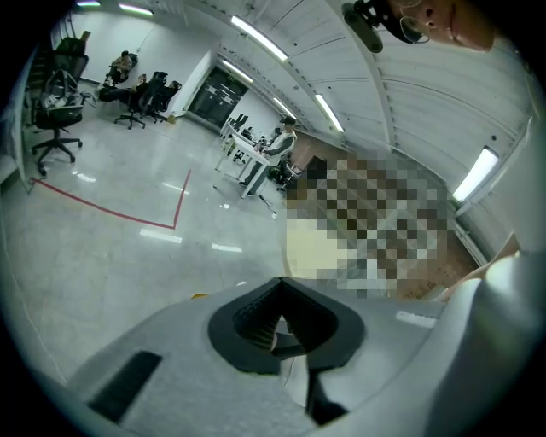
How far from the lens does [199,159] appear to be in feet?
7.17

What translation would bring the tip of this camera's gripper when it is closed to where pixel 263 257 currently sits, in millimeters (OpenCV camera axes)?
(-172, 436, 1307)

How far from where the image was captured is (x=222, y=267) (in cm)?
99.6

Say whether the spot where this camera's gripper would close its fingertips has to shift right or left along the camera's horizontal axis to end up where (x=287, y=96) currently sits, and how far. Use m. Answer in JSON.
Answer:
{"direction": "right", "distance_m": 0.344}

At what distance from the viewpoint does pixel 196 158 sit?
84.36 inches

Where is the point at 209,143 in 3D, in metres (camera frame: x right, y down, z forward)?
(-2.076, -2.156, 3.366)

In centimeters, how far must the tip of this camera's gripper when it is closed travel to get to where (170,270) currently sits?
99.6

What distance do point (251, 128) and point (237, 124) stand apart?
6.294ft

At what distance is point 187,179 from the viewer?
1516mm

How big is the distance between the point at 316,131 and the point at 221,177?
15.724ft

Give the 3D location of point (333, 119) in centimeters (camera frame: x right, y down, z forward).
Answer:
(135.8, -231.9, 258.9)

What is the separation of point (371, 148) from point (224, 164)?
4106mm

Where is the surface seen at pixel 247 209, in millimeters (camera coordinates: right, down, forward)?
(-474, -79, 2015)

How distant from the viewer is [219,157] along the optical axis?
3.00 metres

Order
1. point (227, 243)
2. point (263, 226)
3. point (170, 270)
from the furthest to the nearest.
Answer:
point (263, 226), point (227, 243), point (170, 270)

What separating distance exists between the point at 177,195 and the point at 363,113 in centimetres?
364.9

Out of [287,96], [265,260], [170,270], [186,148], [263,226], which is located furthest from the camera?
[287,96]

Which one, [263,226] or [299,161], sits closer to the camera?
[263,226]

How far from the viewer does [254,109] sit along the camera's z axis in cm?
451.4

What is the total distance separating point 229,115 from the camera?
4.49m

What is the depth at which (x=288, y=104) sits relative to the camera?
13.445 feet

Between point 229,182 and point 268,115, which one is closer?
point 229,182

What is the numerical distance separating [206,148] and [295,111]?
3.83 meters

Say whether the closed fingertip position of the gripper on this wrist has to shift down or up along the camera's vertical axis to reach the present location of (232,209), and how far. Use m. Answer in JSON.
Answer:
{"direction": "up", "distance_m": 0.123}

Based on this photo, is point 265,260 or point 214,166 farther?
point 214,166

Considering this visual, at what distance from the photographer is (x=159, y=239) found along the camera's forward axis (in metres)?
0.78

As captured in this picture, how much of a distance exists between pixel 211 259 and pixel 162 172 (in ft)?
4.26
